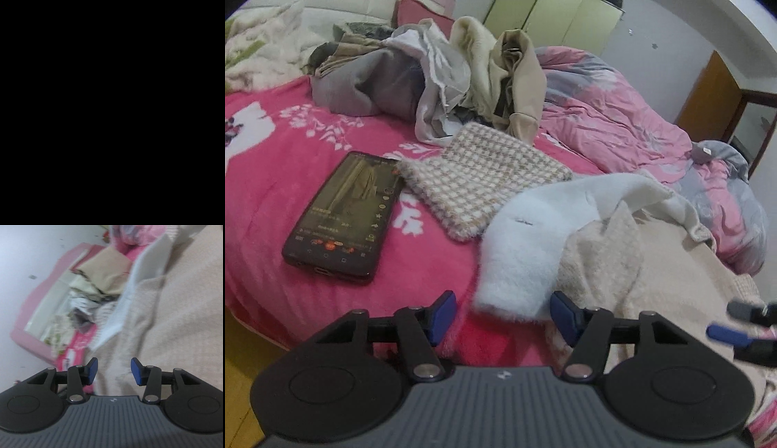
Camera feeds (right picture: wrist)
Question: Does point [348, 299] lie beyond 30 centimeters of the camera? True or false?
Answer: false

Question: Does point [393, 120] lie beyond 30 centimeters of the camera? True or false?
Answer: true

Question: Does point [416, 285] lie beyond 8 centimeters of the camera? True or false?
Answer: true

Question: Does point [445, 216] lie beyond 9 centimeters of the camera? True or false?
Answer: true

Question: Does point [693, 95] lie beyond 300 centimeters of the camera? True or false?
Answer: false

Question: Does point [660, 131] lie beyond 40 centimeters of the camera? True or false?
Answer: true

